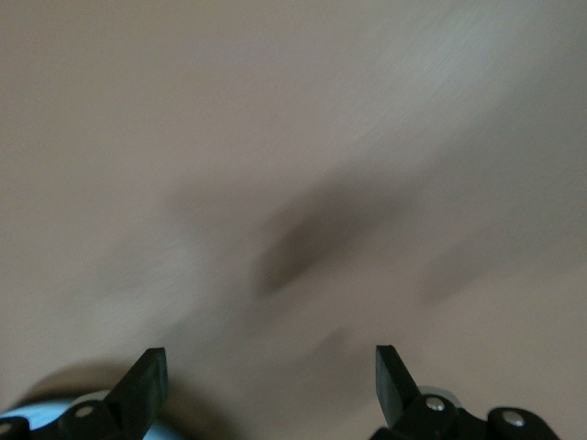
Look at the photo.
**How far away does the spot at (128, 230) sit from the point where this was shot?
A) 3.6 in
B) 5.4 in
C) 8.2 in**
C)

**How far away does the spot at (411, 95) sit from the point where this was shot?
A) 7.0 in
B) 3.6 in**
A)

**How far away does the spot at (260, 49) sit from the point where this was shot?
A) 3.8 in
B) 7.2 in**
B)

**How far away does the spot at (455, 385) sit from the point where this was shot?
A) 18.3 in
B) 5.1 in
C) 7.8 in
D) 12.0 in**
C)

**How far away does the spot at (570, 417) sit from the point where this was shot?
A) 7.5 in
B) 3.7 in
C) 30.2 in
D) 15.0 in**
A)

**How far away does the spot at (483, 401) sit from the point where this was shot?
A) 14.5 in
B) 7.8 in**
B)

